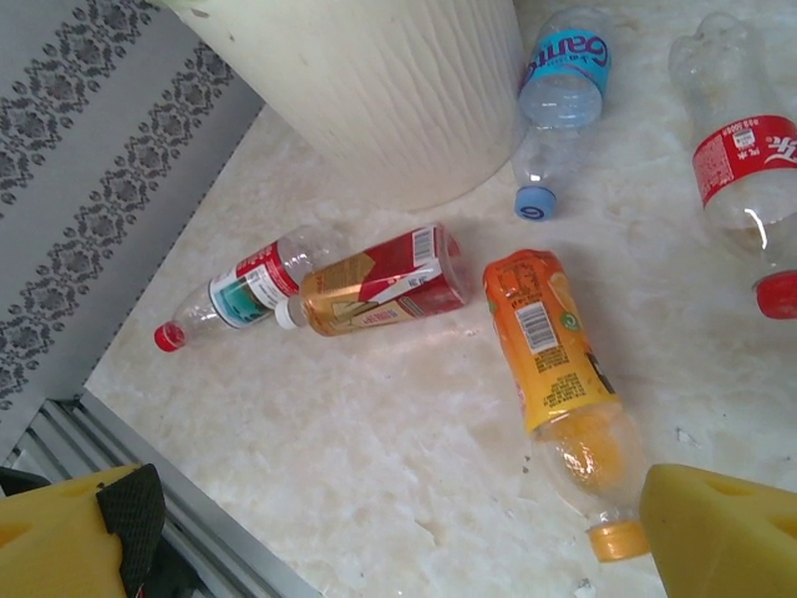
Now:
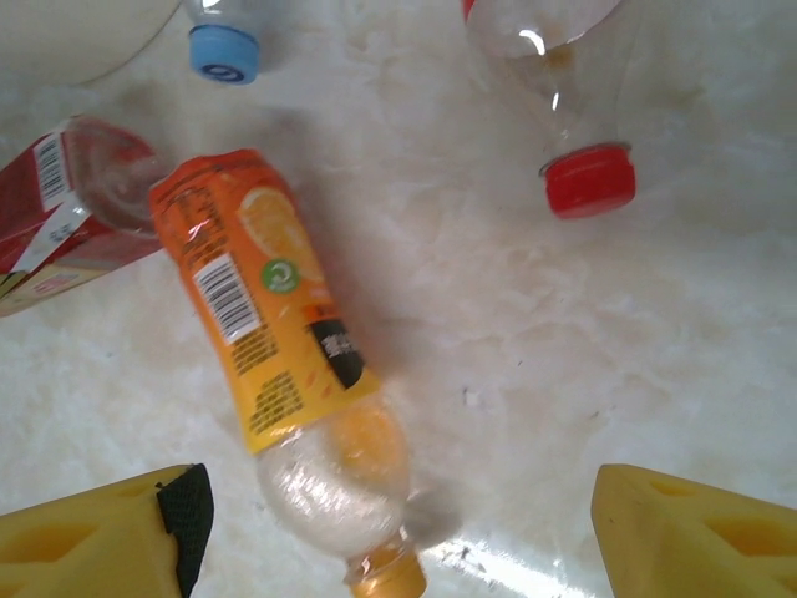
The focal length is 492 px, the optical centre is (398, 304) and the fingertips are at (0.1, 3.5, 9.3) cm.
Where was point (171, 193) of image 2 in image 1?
[507, 265]
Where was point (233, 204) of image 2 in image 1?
[546, 277]
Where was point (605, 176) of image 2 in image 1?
out of view
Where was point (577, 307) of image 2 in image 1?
[771, 382]
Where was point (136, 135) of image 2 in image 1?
[456, 241]
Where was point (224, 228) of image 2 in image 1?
[540, 288]
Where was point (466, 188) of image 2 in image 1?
[686, 300]
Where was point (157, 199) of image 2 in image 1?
[496, 268]
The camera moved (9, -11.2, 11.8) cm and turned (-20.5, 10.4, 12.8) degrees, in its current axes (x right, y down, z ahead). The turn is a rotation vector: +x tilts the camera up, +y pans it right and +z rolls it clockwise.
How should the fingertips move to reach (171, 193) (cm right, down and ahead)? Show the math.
Same point in image 1: (507, 265)
Lens distortion: small
Without the rotation = (507, 265) rotated by (20.5, -10.4, -12.8) degrees = (389, 62)
Disparity in x = 389 - 171 = 218 px
Pixels from centre = 389 - 398 = -9 px
Depth = (focal length * move right - pixels from centre * move ahead) / disparity = (492 * 9 - (-9) * 11.8) / 218 = (4428 - (-106.2)) / 218 = 4534.2 / 218 = 20.8 cm
Right of the camera = (x - centre x) * depth / focal length = (171 - 398) * 20.8 / 492 = -9.6 cm
Down from the camera = (y - centre y) * depth / focal length = (193 - 304) * 20.8 / 492 = -4.7 cm
From the fingertips = (right, down, depth) - fingertips = (-9.6, -4.7, 20.8) - (0.1, 3.5, 9.3) = (-9.7, -8.2, 11.5) cm
If I closed now, would that point be between the fingertips? no
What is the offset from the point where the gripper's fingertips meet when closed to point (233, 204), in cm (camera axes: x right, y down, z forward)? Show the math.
Same point in image 1: (546, 277)
Lens distortion: small
Without the rotation = (546, 277) rotated by (20.5, -10.4, -12.8) degrees = (431, 69)
Disparity in x = 431 - 233 = 198 px
Pixels from centre = 431 - 398 = 33 px
Depth = (focal length * move right - pixels from centre * move ahead) / disparity = (492 * 9 - 33 * 11.8) / 198 = (4428 - 389.4) / 198 = 4038.6 / 198 = 20.4 cm
Right of the camera = (x - centre x) * depth / focal length = (233 - 398) * 20.4 / 492 = -6.8 cm
Down from the camera = (y - centre y) * depth / focal length = (204 - 304) * 20.4 / 492 = -4.1 cm
From the fingertips = (right, down, depth) - fingertips = (-6.8, -4.1, 20.4) - (0.1, 3.5, 9.3) = (-6.9, -7.6, 11.1) cm
If I closed now, would that point be between the fingertips? no
